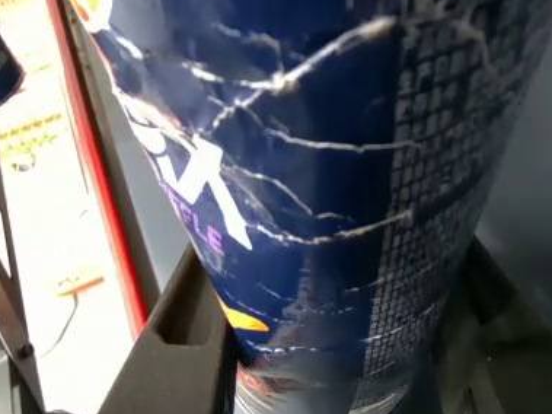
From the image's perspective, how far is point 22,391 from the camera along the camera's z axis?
1.029 feet

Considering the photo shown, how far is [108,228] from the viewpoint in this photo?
0.708 feet

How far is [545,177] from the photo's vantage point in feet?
0.724

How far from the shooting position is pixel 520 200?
8.45 inches

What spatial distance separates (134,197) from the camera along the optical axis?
227 mm

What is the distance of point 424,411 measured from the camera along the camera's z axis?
0.543ft

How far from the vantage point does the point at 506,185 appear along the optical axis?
0.724 ft
